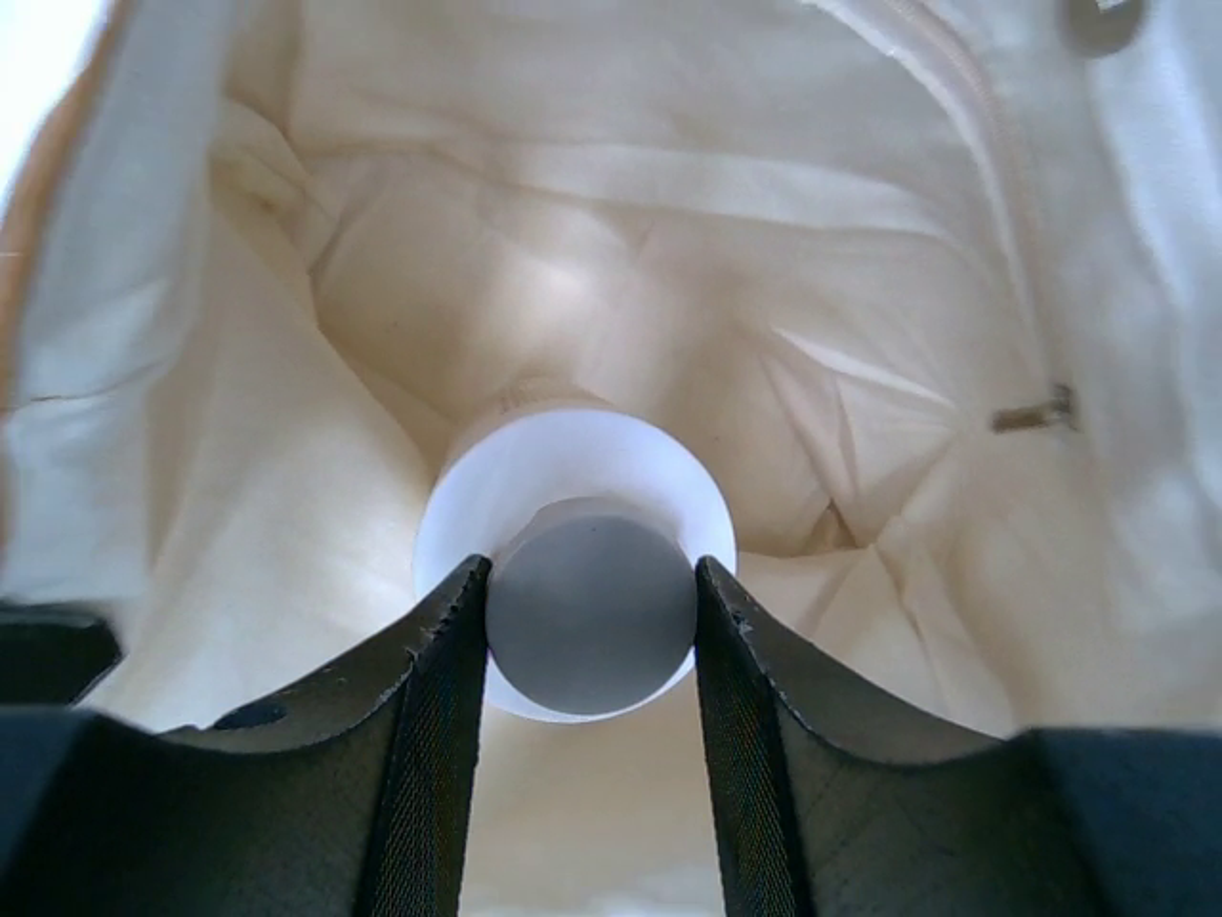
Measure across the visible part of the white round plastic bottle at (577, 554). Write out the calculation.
Real span ≈ 5.8 cm
Opposite edges: (492, 431), (668, 686)
Span in pixels = sqrt((668 - 492)^2 + (686 - 431)^2) = 310 px
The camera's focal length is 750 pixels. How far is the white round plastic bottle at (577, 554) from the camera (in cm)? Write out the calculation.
Depth = focal length * real span / span in pixels = 750 * 5.8 / 310 = 14.0 cm
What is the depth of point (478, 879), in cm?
21.0
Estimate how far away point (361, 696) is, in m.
0.082
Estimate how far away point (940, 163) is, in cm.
20.3
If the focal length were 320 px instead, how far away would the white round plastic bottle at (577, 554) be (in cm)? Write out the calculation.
Depth = focal length * real span / span in pixels = 320 * 5.8 / 310 = 6.0 cm
